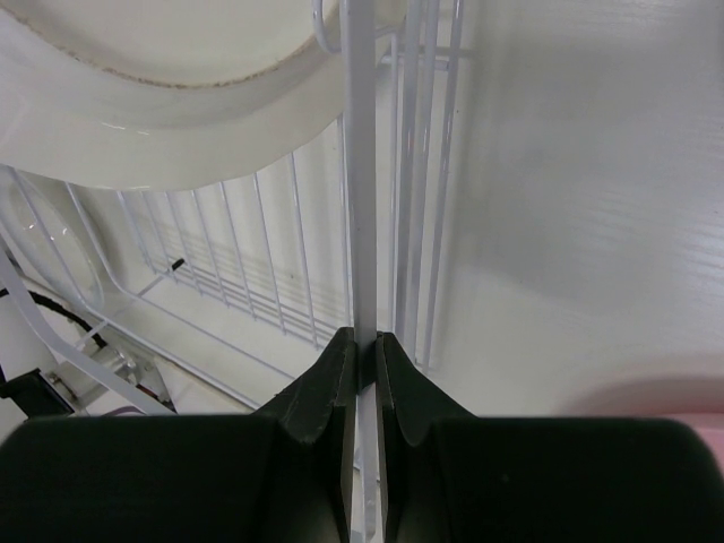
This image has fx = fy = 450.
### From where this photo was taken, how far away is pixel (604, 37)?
about 6.0in

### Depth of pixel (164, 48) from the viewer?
about 3.8in

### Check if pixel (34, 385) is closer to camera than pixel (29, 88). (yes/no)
no

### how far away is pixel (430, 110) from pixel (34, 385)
about 22.6in

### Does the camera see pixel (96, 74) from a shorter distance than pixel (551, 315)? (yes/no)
yes

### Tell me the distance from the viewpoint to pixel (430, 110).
about 7.8in

